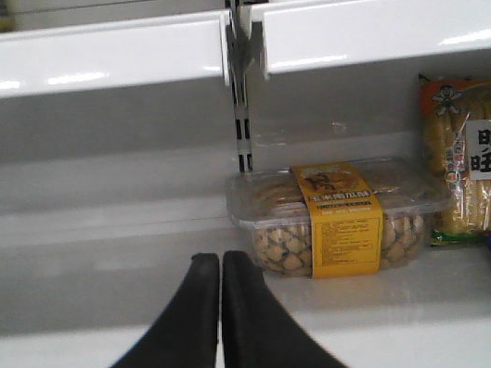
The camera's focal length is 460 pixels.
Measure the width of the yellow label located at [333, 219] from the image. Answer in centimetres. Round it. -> 7 cm
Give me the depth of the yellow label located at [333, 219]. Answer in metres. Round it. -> 0.47 m
